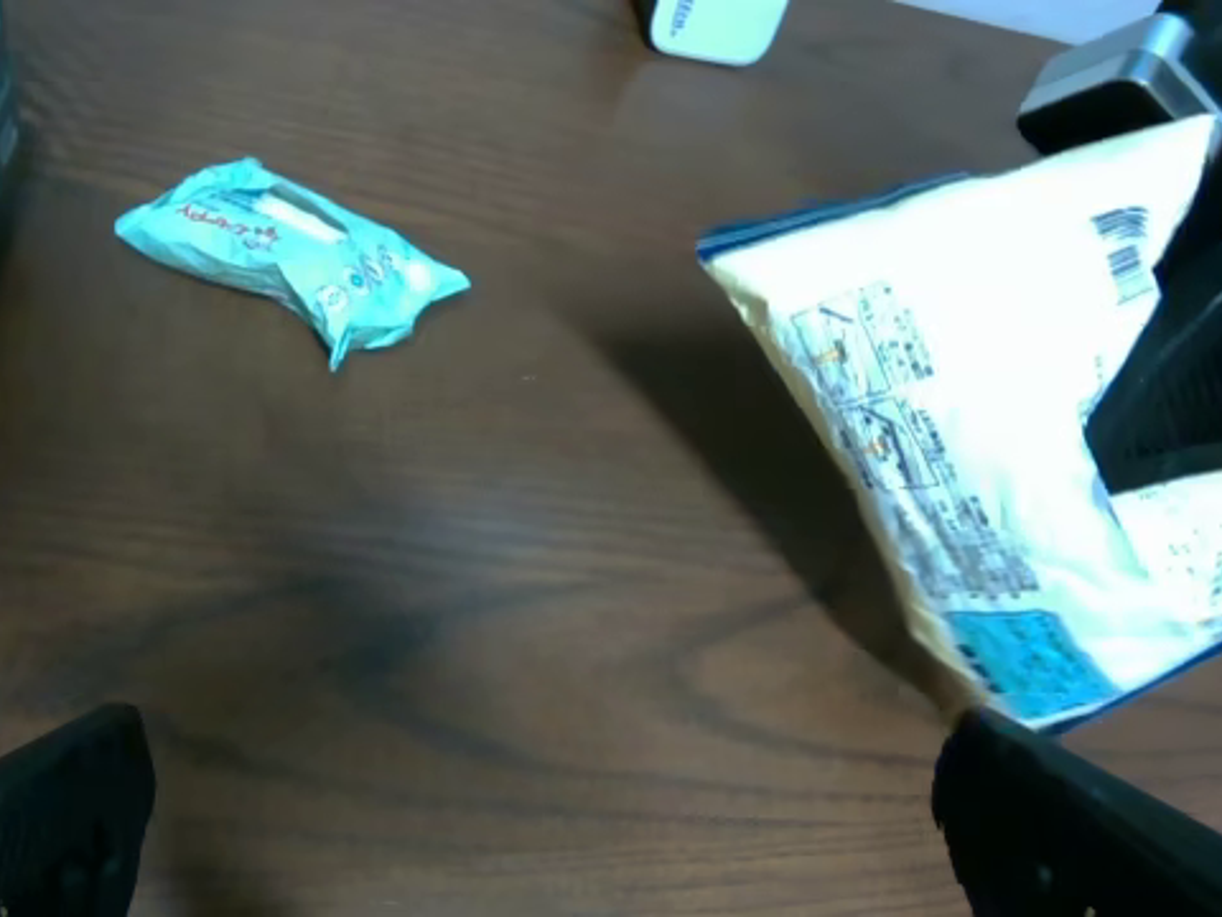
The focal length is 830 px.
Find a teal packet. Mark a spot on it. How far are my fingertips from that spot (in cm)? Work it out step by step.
Where the fingertips would meet: pixel (531, 753), depth ≈ 9.5 cm
Teal packet: pixel (240, 227), depth ≈ 33.4 cm
Ahead = object depth − fingertip depth = 33.4 − 9.5 = 23.9 cm
Right of the fingertips ≈ -12.0 cm
Down from the fingertips ≈ -12.8 cm
Distance = √(ahead² + right² + down²) = √(23.9² + (-12.0)² + (-12.8)²) = 29.6 cm
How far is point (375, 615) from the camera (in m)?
0.294
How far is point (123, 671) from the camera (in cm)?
26.2
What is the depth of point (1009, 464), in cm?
23.6
